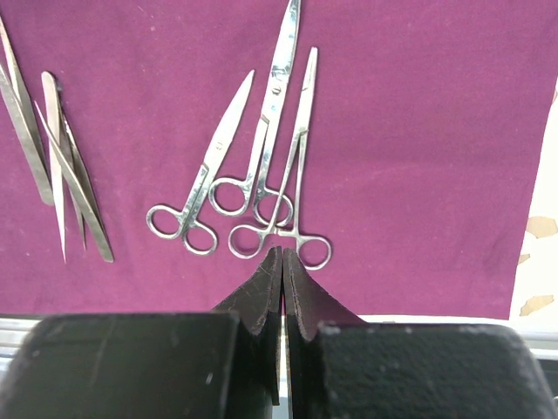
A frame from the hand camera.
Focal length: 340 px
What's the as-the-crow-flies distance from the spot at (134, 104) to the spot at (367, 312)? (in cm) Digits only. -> 21.5
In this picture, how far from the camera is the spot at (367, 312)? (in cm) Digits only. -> 26.2
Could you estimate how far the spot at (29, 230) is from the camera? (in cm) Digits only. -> 27.0
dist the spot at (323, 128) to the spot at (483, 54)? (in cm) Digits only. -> 8.3
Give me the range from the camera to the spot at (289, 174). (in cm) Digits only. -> 20.6
